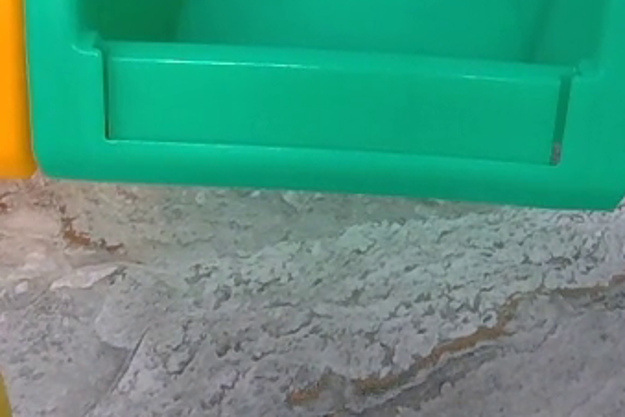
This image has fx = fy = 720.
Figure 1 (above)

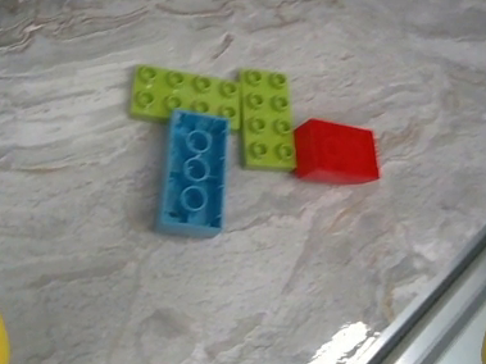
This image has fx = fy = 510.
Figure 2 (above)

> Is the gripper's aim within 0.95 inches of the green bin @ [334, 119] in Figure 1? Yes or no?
yes
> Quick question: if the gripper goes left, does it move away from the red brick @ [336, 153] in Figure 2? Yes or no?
yes
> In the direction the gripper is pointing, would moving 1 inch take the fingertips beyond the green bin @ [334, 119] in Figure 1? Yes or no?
no
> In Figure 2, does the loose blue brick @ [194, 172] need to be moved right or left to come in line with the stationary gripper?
right
